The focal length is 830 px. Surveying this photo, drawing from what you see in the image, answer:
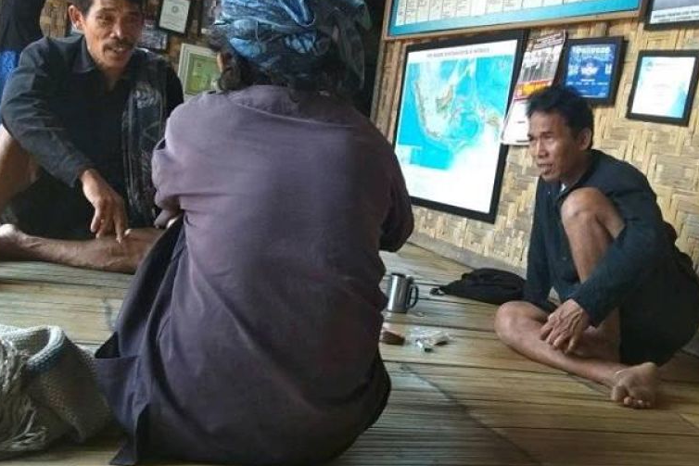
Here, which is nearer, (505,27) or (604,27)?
(604,27)

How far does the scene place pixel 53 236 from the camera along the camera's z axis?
2.96 meters

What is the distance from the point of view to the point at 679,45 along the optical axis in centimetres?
320

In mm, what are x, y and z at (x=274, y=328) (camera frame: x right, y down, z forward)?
(-130, 167, 1451)

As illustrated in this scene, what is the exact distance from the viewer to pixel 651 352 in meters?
2.66

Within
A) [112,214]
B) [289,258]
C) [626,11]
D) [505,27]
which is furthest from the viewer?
[505,27]

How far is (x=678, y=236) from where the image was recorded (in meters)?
3.16

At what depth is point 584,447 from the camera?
73.0 inches

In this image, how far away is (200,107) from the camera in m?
1.54

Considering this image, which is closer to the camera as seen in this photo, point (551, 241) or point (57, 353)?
point (57, 353)

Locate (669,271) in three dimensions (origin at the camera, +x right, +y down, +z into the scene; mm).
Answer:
(1008, 123, 2559)

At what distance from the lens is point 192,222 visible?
154cm

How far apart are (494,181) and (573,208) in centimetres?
173

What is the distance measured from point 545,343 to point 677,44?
57.1 inches

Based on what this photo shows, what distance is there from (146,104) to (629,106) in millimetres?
1963

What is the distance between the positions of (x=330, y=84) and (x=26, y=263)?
1.69 m

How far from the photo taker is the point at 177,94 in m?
2.99

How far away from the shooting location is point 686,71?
314 centimetres

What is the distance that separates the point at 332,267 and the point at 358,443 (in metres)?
0.46

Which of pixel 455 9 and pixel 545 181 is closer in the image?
pixel 545 181

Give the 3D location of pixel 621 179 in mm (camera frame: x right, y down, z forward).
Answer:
(855, -169, 2560)

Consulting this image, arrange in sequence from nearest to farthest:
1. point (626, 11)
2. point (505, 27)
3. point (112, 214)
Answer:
point (112, 214), point (626, 11), point (505, 27)

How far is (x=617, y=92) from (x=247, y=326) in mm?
2573
